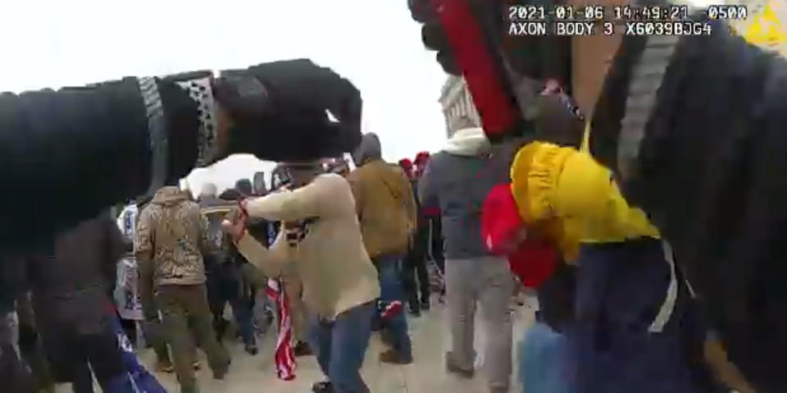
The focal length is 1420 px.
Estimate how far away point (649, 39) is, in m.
2.72
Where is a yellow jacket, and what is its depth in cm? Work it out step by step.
Location: (573, 198)
Endpoints: (512, 163), (658, 237)
Size in pixels = √((658 − 512)² + (237 − 163)²) = 164 px
Real size ≈ 47.4 cm
Depth = focal length × real size / size in pixels = 1420 × 47.4 / 164 = 410.4 cm
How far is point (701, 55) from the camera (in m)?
2.69
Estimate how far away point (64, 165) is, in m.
3.07
